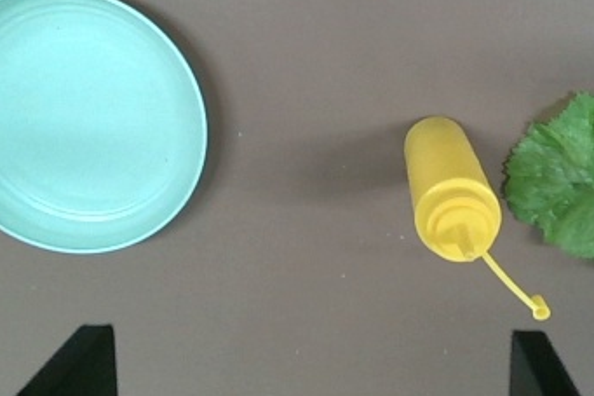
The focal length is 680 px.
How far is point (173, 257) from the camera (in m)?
0.528
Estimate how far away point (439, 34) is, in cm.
48.2
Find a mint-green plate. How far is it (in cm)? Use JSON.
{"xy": [67, 109], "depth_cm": 49.1}
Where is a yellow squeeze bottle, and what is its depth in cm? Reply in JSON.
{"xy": [457, 213], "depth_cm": 35.9}
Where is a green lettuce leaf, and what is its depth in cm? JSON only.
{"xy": [589, 173], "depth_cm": 49.9}
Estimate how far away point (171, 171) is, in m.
0.497
